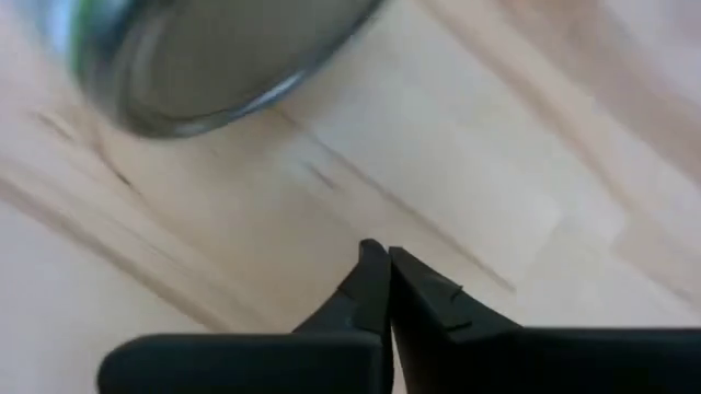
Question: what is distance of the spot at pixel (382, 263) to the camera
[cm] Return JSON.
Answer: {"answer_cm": 9.1}

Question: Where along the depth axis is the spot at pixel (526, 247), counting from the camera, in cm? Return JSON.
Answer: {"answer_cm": 13.6}

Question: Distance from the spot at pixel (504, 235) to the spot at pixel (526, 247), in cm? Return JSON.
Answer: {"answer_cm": 1.0}

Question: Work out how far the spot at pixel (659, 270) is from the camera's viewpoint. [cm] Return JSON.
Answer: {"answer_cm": 14.4}

